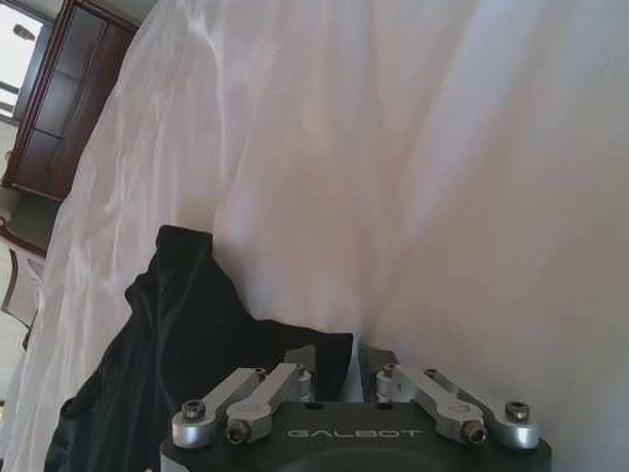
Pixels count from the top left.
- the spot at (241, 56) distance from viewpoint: 417 mm.
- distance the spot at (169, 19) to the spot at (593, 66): 943 mm.
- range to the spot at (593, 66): 138 mm.
